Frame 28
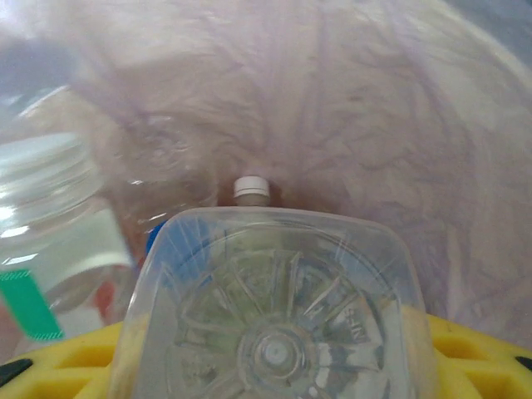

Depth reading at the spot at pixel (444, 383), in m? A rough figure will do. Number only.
0.05
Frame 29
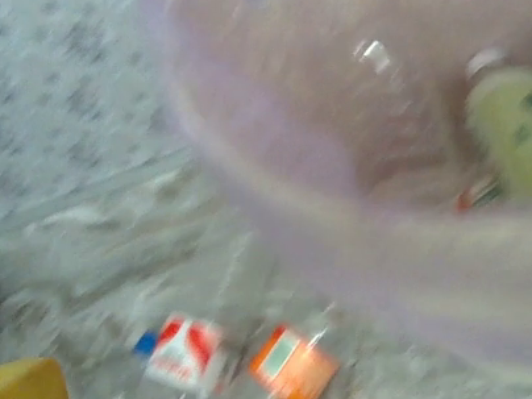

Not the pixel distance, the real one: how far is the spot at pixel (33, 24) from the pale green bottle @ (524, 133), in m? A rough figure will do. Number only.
0.43
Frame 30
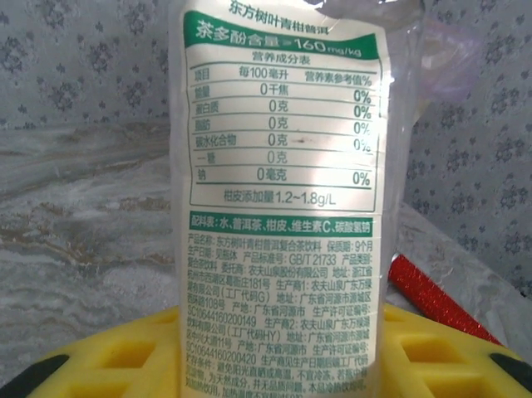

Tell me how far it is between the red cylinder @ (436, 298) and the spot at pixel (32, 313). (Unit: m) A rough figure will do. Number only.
0.45
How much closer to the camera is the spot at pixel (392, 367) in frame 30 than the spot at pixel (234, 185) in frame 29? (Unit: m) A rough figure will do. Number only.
0.09
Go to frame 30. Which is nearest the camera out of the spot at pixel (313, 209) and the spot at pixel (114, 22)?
spot at pixel (313, 209)
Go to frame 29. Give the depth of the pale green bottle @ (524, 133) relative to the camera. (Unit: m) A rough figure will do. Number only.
0.30
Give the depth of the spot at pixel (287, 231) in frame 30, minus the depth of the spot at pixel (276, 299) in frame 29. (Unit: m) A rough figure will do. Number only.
-0.41
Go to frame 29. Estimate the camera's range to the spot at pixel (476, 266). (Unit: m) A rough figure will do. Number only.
0.11
